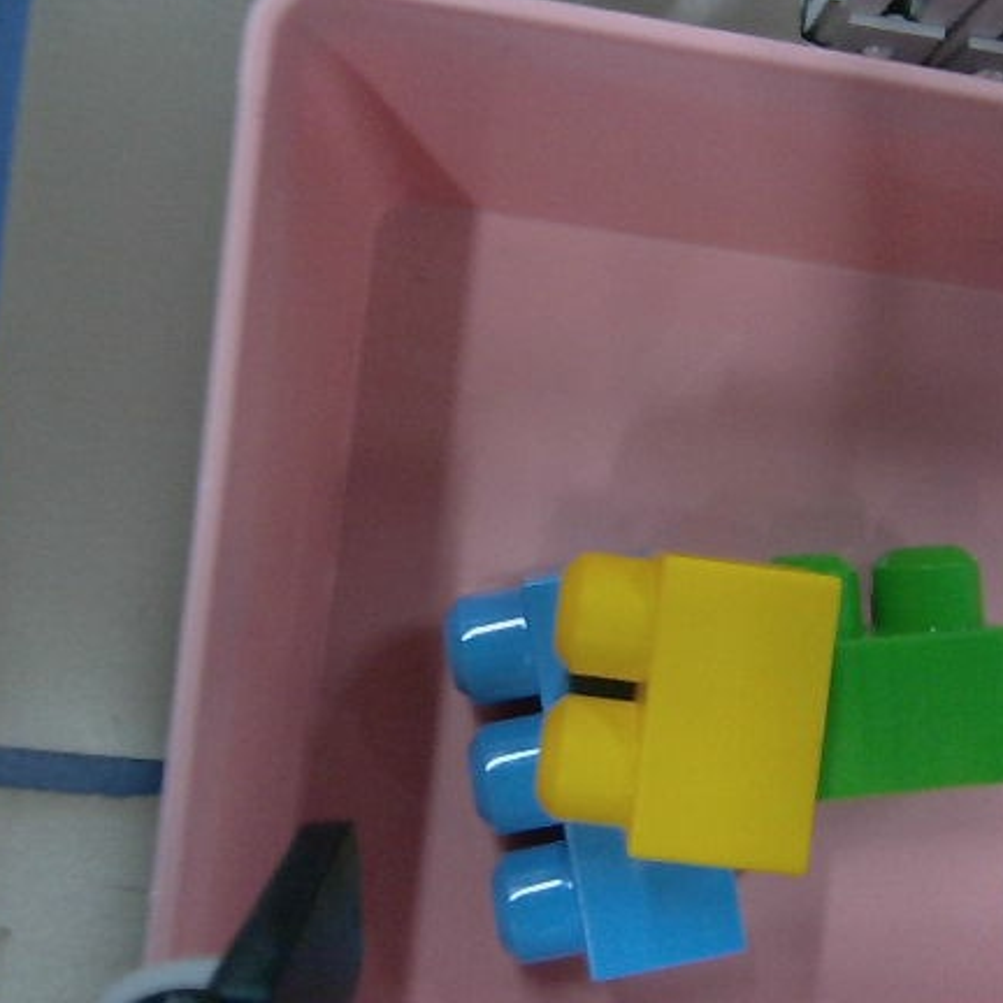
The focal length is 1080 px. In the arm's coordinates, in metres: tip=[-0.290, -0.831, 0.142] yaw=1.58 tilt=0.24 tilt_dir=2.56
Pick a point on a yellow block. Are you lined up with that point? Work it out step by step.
Yellow block: pixel (706, 765)
Spot straight below the gripper: (628, 743)
Offset right in the image ≈ 0.016 m
Offset up in the image ≈ -0.004 m
Image right, in the arm's axes = (cos(yaw), sin(yaw)) = (cos(1.58), sin(1.58)) = (-0.009, 1.000)
Image up, in the arm's axes = (-sin(yaw), cos(yaw)) = (-1.000, -0.009)
Move = offset right * image right + offset up * image up = 0.016 * (-0.009, 1.000) + (-0.004) * (-1.000, -0.009) = (0.004, 0.016) m
Goal = tip + move = (-0.290, -0.831) + (0.004, 0.016) = (-0.286, -0.815) m
Length of the move = sqrt(0.004^2 + 0.016^2) = 0.016 m
Lined up (within 0.02 m)? 0.016 < 0.02, so yes
